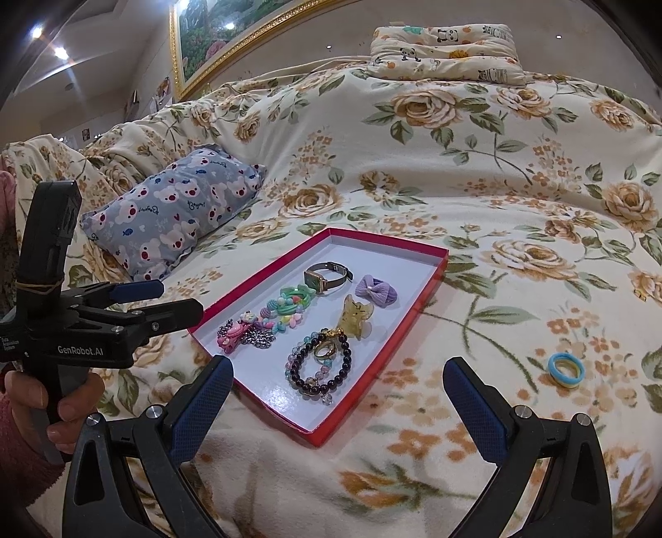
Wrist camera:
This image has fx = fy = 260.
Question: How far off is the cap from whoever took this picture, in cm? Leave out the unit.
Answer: no cap visible

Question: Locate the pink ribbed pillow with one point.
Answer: not found

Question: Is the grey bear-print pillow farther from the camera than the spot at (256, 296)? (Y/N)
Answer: Y

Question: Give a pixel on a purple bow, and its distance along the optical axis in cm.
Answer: (376, 289), 29.7 cm

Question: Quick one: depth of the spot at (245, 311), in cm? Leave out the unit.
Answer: 32.5

